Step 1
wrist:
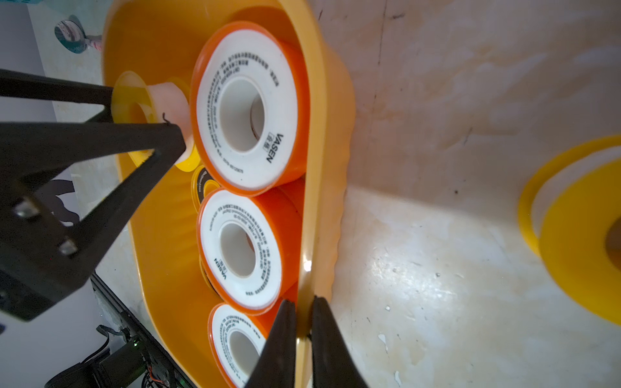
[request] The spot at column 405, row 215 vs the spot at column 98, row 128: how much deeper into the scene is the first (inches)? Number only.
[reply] 1.3
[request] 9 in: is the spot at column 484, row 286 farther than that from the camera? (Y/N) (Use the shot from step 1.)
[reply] N
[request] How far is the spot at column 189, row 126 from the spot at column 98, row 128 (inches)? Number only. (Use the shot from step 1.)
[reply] 2.2
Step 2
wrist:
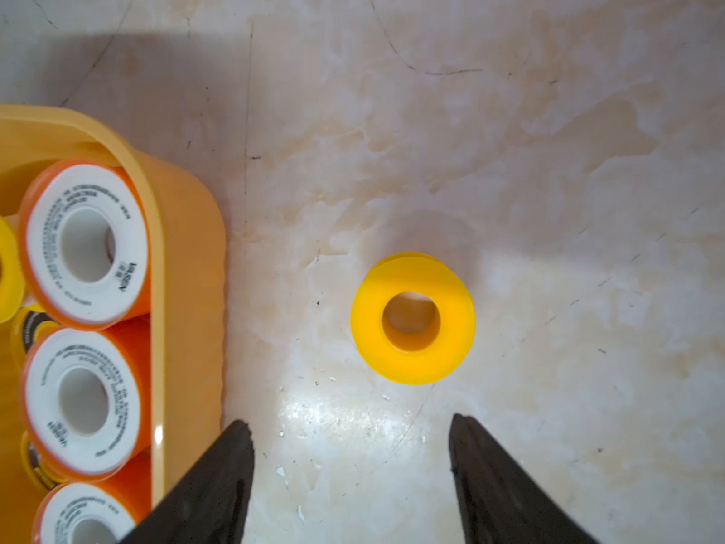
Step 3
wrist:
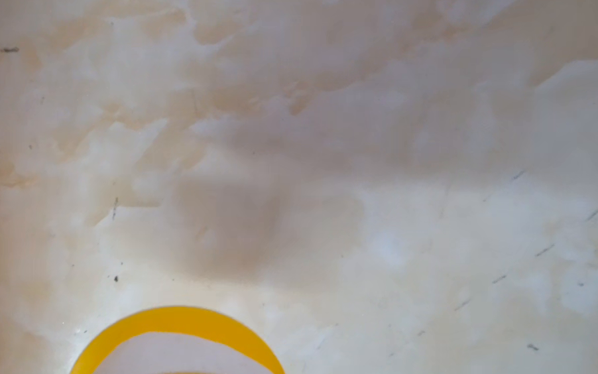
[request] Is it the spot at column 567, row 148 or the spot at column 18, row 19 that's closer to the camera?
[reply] spot at column 18, row 19
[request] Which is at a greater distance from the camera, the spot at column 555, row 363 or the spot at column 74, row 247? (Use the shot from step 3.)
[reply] spot at column 555, row 363
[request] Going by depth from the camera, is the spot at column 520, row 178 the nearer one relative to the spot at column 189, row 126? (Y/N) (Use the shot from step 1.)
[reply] Y
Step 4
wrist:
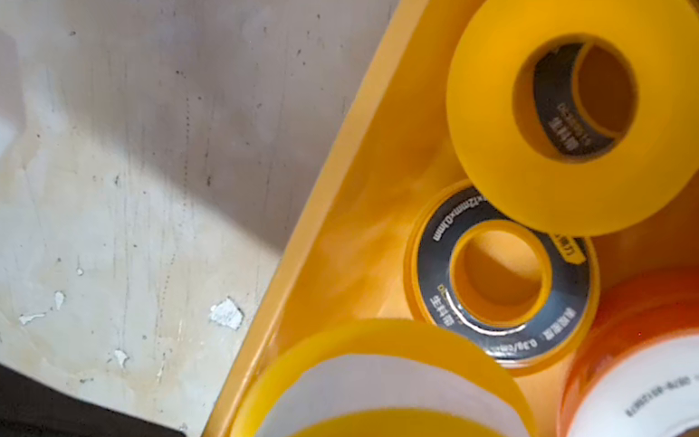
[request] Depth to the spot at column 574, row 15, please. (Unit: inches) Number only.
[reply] 5.2
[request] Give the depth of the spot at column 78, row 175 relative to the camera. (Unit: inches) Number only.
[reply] 9.7
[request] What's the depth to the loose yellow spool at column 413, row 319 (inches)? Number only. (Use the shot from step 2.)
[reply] 6.7
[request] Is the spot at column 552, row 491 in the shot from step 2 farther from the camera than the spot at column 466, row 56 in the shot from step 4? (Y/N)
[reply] Y
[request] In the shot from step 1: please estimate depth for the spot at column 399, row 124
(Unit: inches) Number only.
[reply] 4.5
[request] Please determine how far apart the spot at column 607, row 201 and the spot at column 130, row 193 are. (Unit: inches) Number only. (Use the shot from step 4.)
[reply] 6.9
